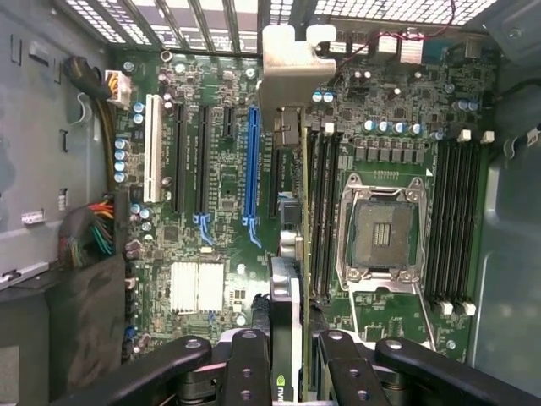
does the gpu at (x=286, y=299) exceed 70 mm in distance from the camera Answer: yep
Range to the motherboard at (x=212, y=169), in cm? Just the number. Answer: 28.1
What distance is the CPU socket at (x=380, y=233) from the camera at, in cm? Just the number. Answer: 29.0
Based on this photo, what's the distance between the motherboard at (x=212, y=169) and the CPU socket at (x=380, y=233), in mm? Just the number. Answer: 155
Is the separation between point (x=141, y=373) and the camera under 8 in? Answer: yep
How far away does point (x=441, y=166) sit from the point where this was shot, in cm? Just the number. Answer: 28.5
